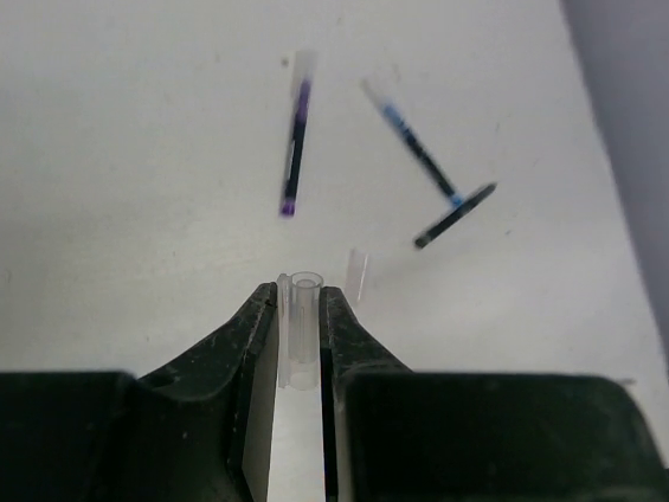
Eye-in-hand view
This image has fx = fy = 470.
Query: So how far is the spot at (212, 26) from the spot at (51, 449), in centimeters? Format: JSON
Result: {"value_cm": 37.8}
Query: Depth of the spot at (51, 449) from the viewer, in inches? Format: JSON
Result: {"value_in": 1.2}
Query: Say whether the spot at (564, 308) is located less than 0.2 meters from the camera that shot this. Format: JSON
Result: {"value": false}
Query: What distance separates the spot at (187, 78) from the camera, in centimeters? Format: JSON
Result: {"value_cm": 33.6}
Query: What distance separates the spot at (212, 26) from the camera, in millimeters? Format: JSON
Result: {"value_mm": 351}
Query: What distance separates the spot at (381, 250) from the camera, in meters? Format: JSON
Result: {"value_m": 0.393}
